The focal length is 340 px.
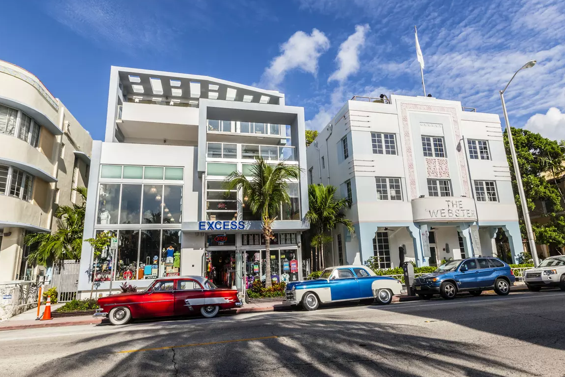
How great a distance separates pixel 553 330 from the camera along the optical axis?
746 cm

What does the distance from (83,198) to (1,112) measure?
9480 millimetres

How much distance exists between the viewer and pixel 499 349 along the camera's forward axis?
627 cm

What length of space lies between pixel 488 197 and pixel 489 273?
11494mm

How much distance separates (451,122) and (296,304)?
20.1 metres

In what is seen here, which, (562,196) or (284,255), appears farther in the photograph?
(562,196)

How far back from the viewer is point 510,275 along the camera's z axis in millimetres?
15548

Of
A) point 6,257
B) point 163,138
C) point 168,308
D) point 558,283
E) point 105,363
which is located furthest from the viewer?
point 163,138

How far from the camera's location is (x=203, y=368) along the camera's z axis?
19.0 feet

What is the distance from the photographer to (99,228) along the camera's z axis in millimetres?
19548

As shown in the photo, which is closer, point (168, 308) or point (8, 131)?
point (168, 308)

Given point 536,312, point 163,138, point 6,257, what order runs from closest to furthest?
point 536,312 → point 6,257 → point 163,138

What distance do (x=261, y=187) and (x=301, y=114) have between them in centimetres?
704

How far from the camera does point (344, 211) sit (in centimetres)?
2360

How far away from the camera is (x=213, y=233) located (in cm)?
2063

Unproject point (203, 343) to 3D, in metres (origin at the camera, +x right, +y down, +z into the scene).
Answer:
(-1.73, 3.39, 7.41)

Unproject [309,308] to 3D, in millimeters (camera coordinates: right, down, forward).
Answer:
(1064, 4635, 13025)

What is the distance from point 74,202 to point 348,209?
20.8 metres

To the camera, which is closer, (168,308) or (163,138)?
(168,308)

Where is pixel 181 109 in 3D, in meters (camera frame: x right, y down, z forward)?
(-7.33, -5.70, 25.01)

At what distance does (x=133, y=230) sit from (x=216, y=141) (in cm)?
870

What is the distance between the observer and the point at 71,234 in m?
21.4

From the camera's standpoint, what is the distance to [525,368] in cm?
529
